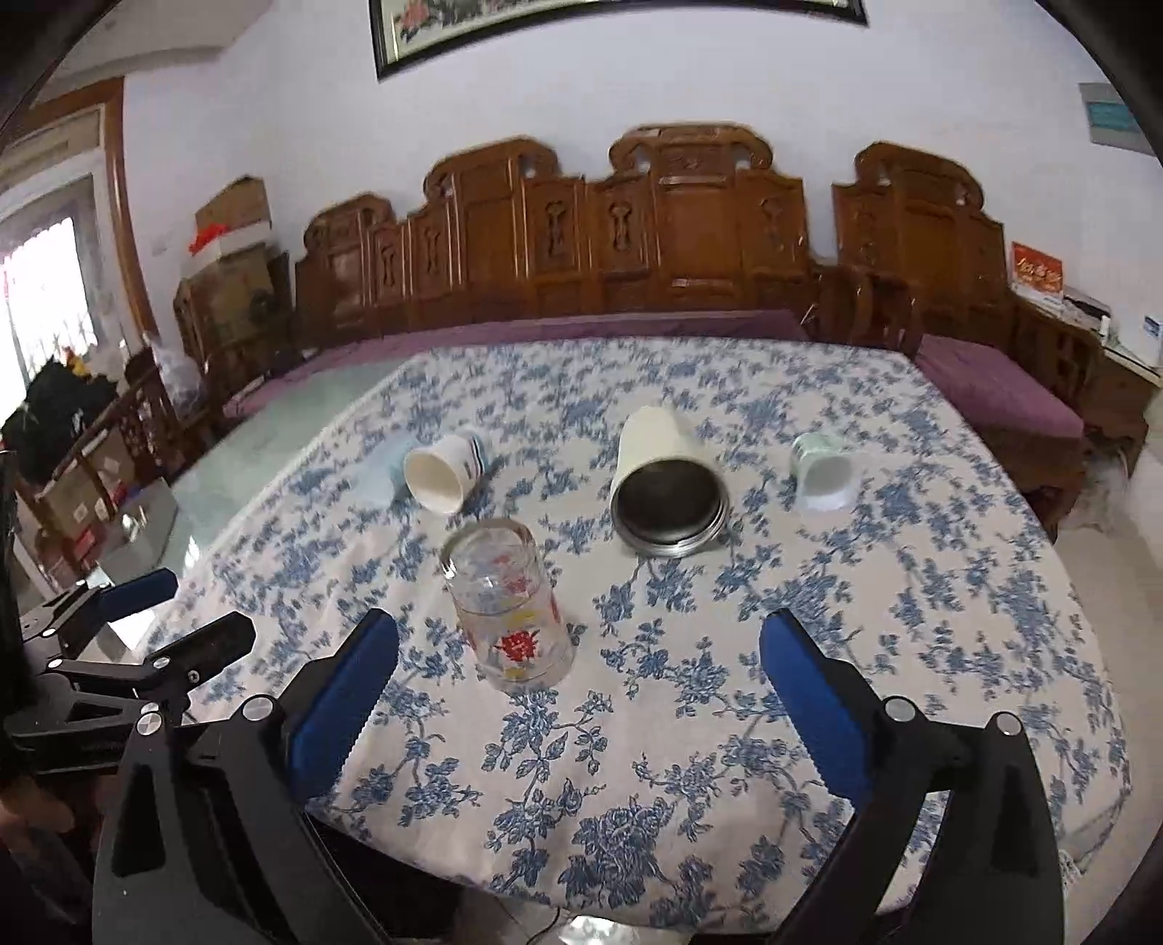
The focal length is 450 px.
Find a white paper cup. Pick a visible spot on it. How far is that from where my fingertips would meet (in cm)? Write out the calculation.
Where the fingertips would meet: at (582, 614), depth ≈ 12.9 cm
White paper cup: at (442, 474), depth ≈ 41.7 cm
Forward = object depth - fingertip depth = 41.7 - 12.9 = 28.8 cm
Right of the fingertips ≈ -13.2 cm
Down from the fingertips ≈ -5.2 cm
Straight-line distance = sqrt(forward^2 + right^2 + down^2) = sqrt(28.8^2 + (-13.2)^2 + (-5.2)^2) = 32.1 cm
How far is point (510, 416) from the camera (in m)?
0.586
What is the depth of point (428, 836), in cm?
18.9
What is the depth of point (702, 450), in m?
0.330
